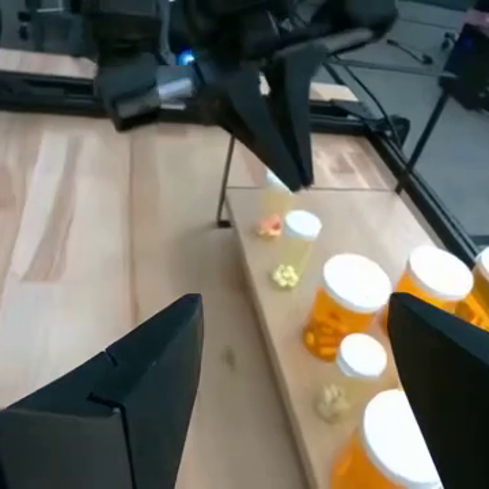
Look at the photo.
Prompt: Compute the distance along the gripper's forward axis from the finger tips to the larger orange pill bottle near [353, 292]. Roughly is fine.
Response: 14 cm

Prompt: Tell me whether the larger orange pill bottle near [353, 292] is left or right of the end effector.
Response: Right

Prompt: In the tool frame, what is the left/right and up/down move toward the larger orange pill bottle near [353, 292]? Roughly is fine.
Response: Right by 4 cm; down by 7 cm

